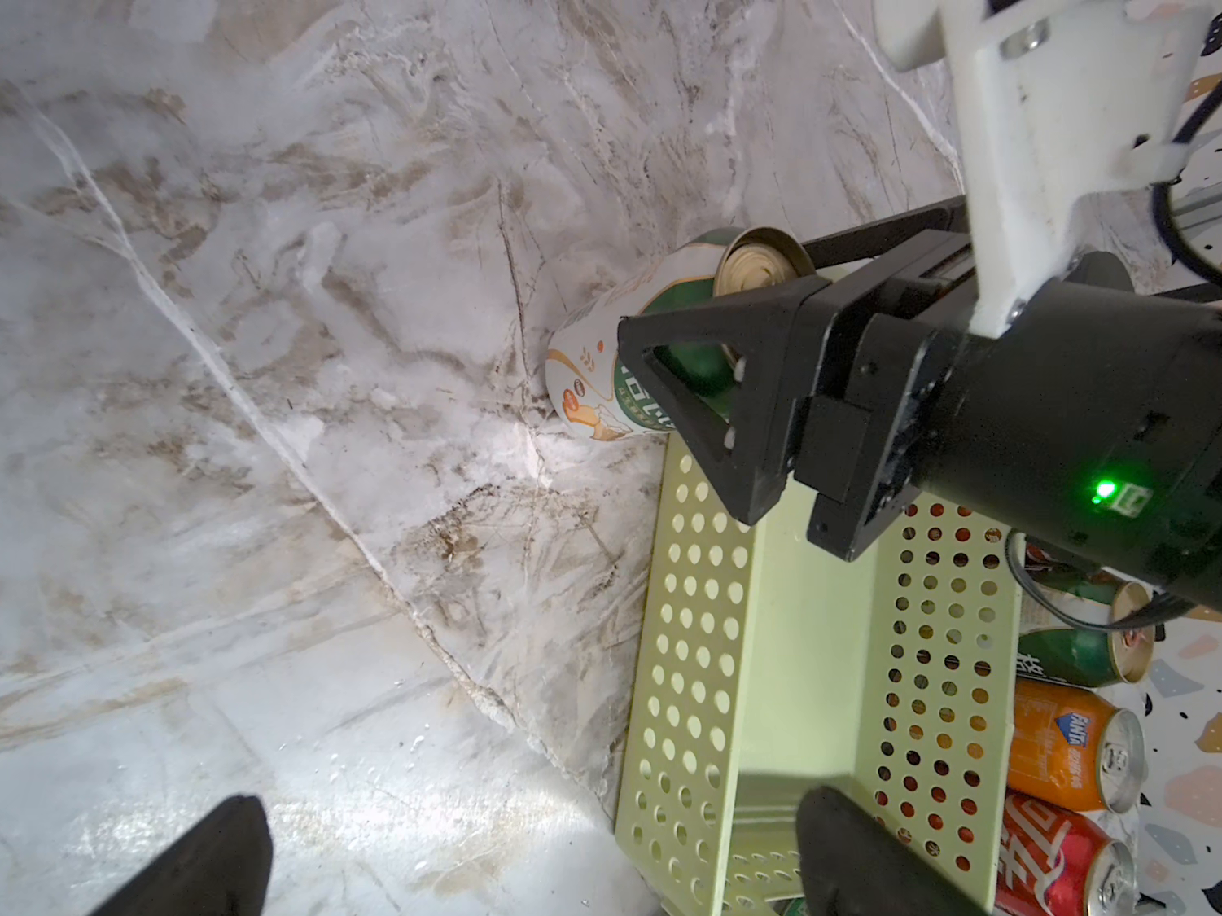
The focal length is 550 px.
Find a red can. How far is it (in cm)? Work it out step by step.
Location: (1064, 869)
Opposite edges: (1000, 852), (1136, 900)
Span in the image = sqrt((1136 - 1000)**2 + (900 - 852)**2) = 144 px
True span ~ 7.6 cm
Depth = focal length * true span / span in the image = 550 * 7.6 / 144 = 29.0 cm
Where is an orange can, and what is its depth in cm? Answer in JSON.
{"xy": [1075, 761], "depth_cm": 29.5}
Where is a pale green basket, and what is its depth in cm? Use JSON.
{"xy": [820, 669], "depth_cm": 35.7}
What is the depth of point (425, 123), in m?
0.253
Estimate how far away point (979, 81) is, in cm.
10.1
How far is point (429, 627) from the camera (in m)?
0.252
